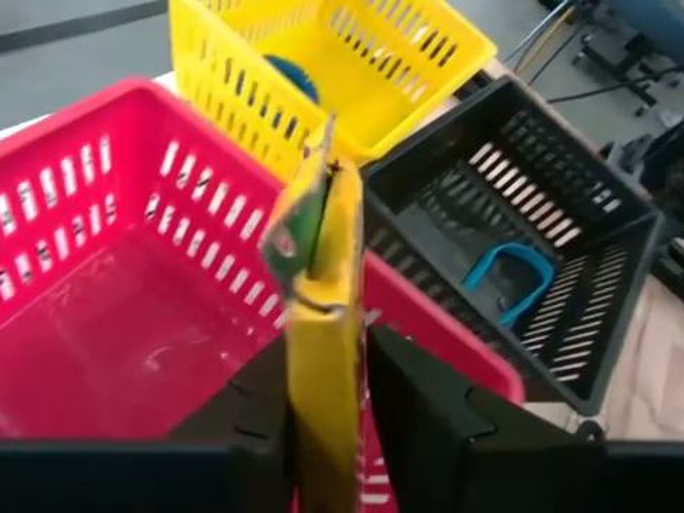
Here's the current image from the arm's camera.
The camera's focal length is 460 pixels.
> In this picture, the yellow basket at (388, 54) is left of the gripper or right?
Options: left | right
right
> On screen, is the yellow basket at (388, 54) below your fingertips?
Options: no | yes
no
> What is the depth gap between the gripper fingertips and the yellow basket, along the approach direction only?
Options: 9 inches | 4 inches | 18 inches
9 inches
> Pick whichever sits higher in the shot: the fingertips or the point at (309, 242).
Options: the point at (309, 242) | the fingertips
the point at (309, 242)
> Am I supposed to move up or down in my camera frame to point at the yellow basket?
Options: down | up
up
